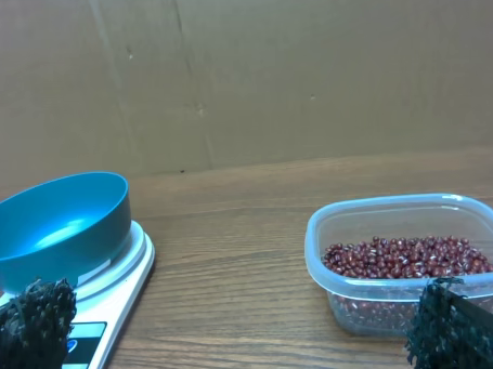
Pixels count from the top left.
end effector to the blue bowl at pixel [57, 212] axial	30 cm
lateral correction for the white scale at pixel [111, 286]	left
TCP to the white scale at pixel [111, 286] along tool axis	20 cm
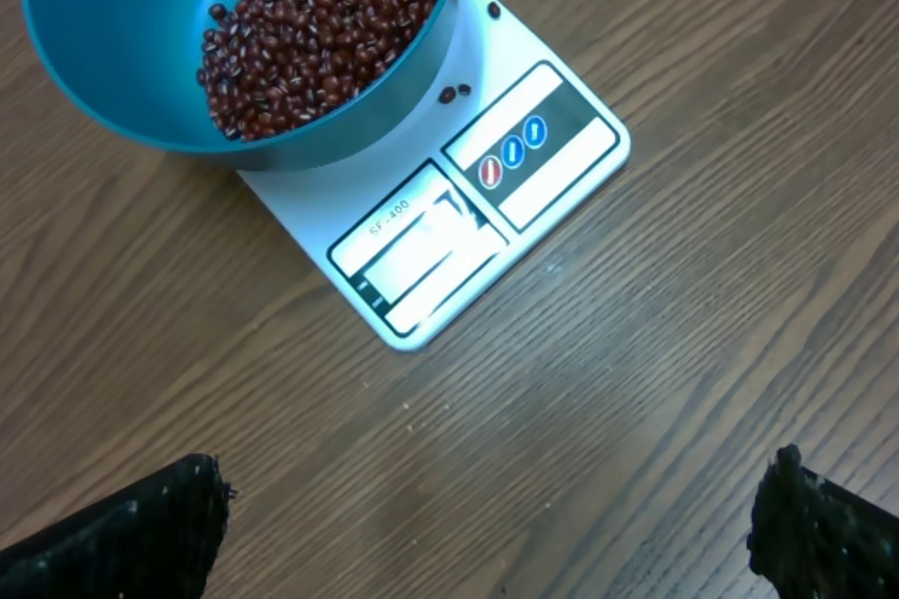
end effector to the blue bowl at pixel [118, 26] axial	19 cm
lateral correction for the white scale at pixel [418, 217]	left
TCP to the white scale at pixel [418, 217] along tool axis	18 cm
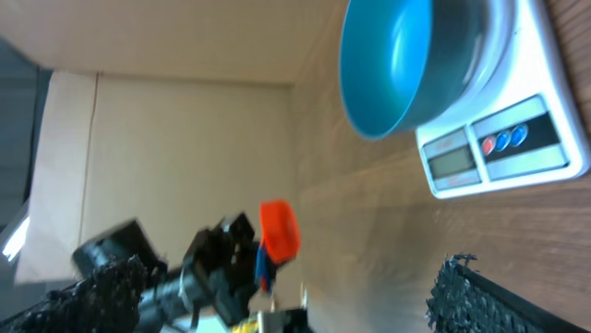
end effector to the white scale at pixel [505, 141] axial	16 cm
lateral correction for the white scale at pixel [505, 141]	right
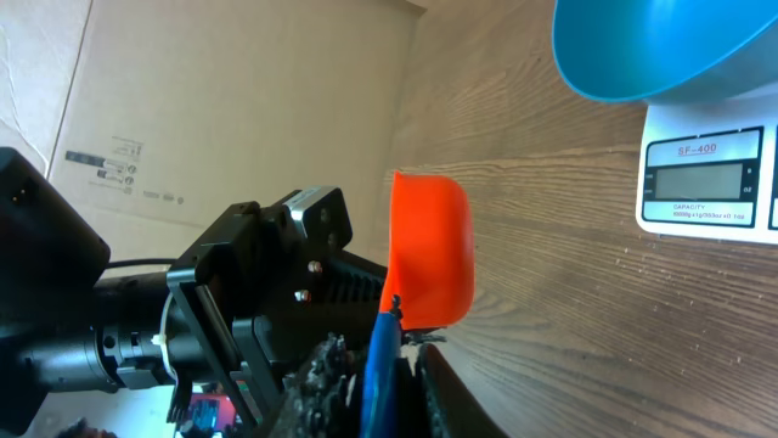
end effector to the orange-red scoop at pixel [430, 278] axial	5 cm
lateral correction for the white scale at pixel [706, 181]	right
